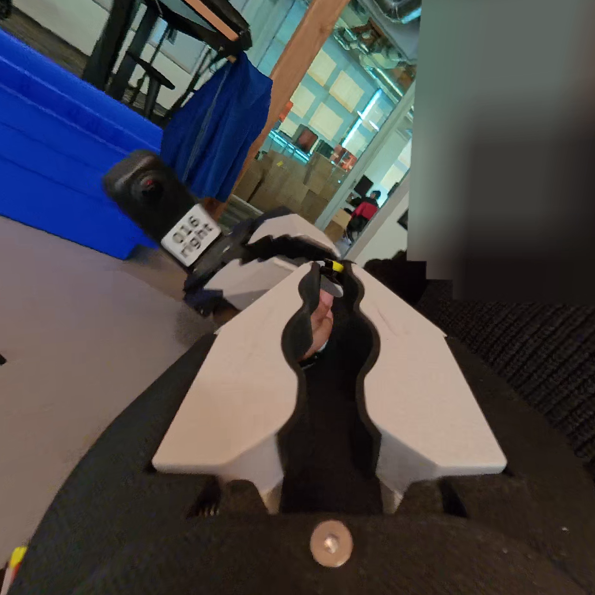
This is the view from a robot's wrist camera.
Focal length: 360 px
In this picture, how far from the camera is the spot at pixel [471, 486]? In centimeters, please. 5.8 cm.
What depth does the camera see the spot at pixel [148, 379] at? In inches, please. 10.5 in.
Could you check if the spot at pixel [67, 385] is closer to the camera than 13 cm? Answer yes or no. No.
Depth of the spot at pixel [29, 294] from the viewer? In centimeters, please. 27.3 cm.
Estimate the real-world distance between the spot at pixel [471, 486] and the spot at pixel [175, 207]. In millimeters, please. 261 mm.
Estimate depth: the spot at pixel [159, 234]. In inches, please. 10.6 in.
